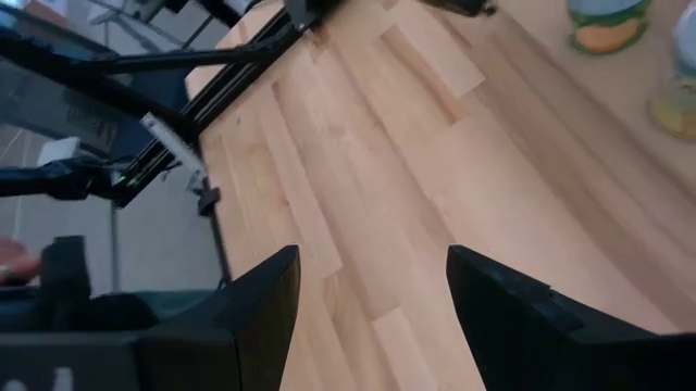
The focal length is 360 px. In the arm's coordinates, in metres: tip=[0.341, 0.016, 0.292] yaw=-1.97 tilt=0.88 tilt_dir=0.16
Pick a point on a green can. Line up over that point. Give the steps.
Green can: pixel (610, 21)
Spot straight below the gripper: (525, 306)
Gap right in the image ≈ 0.111 m
Gap up in the image ≈ 0.213 m
Image right, in the arm's axes = (cos(yaw), sin(yaw)) = (cos(-1.97), sin(-1.97)) = (-0.389, -0.921)
Image up, in the arm's axes = (-sin(yaw), cos(yaw)) = (0.921, -0.389)
Move = gap right × image right + gap up × image up = 0.111 × (-0.389, -0.921) + 0.213 × (0.921, -0.389) = (0.153, -0.185) m
New position = tip + move = (0.341, 0.016) + (0.153, -0.185) = (0.494, -0.169) m
Distance to move = √(0.153² + (-0.185)²) = 0.240 m
Already lined up (within 0.02 m)? 0.240 ≥ 0.02, so no
